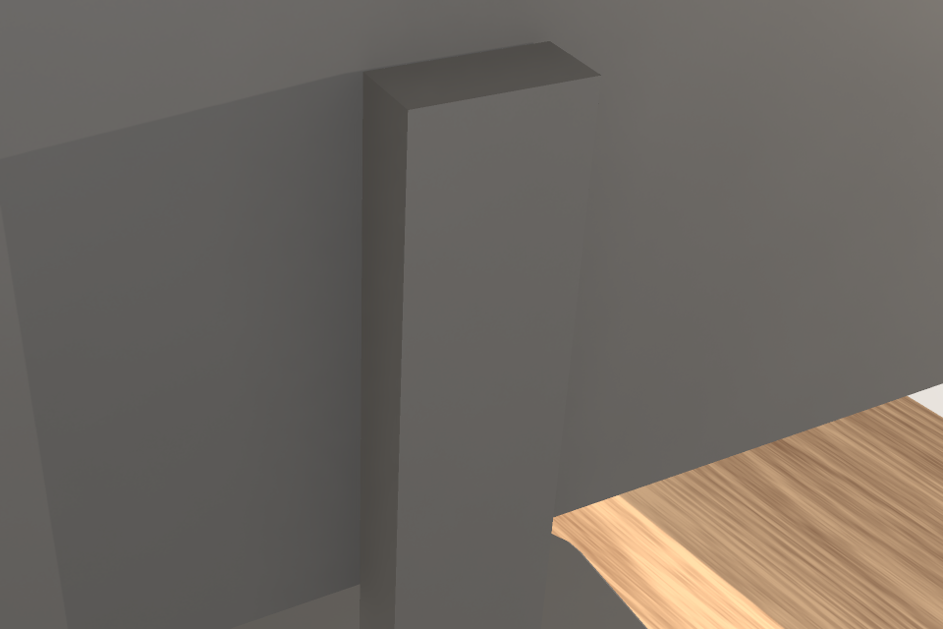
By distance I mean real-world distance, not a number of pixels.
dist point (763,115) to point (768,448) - 11 in
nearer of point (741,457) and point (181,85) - point (181,85)
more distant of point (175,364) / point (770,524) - point (770,524)
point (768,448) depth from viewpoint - 26 in
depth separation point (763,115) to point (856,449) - 10 in
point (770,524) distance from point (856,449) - 3 in
